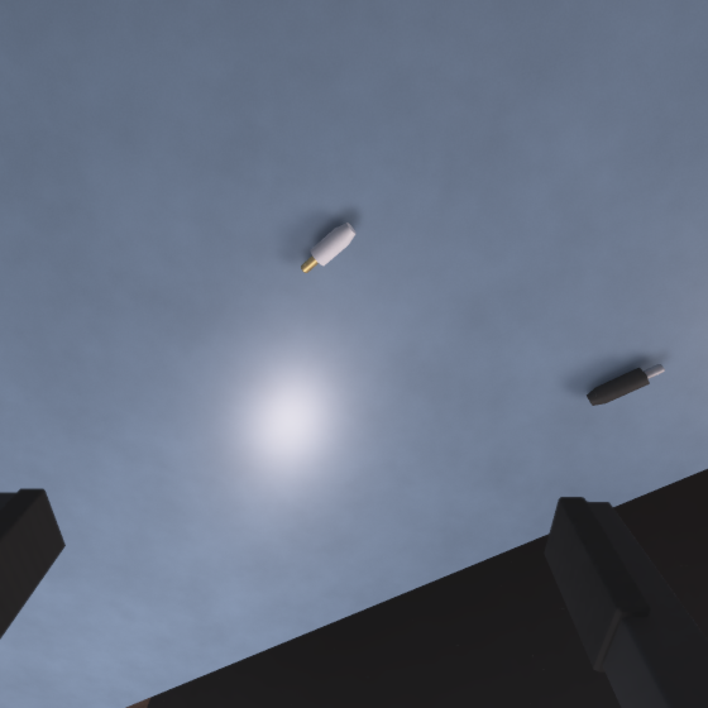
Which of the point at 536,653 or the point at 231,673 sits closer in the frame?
the point at 536,653

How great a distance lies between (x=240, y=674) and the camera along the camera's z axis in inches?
30.61

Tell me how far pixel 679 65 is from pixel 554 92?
2.16 inches

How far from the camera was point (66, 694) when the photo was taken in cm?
49.7

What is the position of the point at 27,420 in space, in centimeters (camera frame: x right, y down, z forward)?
(-22.9, 4.7, 32.7)

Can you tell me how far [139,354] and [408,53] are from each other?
229 mm

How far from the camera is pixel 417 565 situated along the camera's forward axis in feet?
1.230

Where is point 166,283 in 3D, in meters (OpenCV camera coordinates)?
(-0.110, -0.041, 0.274)

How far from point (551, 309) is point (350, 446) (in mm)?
157

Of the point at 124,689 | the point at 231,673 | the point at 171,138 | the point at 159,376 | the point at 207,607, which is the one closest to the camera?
the point at 171,138

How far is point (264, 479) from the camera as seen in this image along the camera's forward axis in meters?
0.341

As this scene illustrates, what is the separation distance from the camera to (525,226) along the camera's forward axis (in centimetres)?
24.8

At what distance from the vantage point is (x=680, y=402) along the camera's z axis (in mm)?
293

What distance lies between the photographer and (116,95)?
229 millimetres

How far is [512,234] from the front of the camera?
250 millimetres

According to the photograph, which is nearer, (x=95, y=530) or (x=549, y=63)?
(x=549, y=63)

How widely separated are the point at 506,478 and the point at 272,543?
0.189 metres
